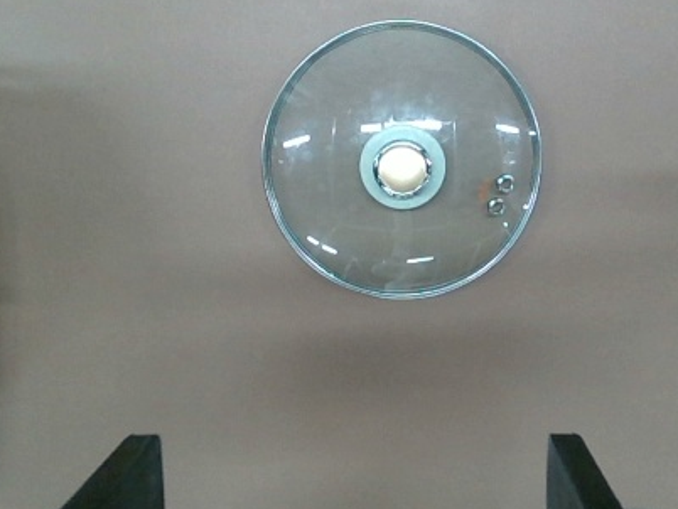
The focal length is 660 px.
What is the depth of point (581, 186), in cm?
56.8
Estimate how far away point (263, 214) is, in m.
0.57
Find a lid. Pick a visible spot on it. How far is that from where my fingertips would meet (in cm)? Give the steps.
Where the fingertips would meet: at (357, 449), depth ≈ 16.4 cm
Lid: at (402, 140), depth ≈ 52.7 cm
Ahead = object depth - fingertip depth = 52.7 - 16.4 = 36.3 cm
Right of the fingertips ≈ 1.3 cm
Down from the fingertips ≈ -11.2 cm
Distance = √(ahead² + right² + down²) = √(36.3² + 1.3² + (-11.2)²) = 38.0 cm
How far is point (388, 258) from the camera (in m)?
0.58
